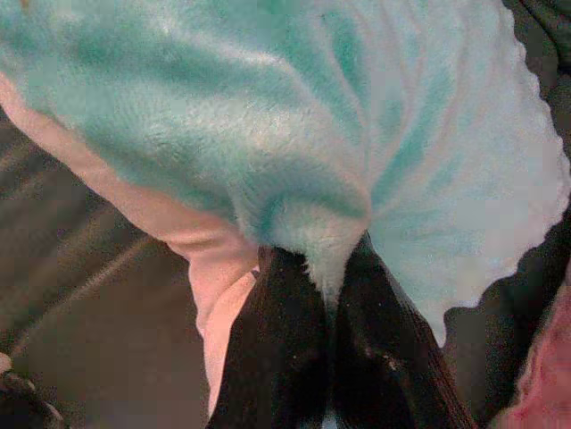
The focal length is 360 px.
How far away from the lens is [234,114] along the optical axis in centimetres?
6.5

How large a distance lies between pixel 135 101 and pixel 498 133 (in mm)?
134

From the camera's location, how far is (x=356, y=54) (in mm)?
81

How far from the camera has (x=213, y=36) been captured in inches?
2.59

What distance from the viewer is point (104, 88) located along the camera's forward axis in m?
0.07

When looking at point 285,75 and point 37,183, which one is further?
point 37,183

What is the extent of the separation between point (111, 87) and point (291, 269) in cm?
5.0

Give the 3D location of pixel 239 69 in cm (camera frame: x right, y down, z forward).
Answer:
(-0.8, -2.6, 6.6)

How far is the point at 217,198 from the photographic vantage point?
0.240ft

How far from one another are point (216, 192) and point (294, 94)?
2.4cm

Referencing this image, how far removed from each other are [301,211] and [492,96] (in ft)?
0.37

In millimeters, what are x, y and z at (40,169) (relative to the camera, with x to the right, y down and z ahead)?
(-102, -17, 150)

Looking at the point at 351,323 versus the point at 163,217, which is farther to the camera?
the point at 163,217

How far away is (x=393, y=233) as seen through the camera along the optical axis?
0.12 meters

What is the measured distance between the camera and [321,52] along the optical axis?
71 mm

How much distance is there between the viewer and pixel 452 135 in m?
0.12

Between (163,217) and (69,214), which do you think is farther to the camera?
(69,214)

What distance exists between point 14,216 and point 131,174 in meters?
0.10

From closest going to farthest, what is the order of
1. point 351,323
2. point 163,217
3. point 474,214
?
point 351,323
point 163,217
point 474,214

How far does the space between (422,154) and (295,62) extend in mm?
59

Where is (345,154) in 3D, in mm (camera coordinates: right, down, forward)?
(12, -11, 68)

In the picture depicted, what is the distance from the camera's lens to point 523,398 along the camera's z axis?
21.1 centimetres

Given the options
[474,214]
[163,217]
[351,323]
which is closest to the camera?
[351,323]
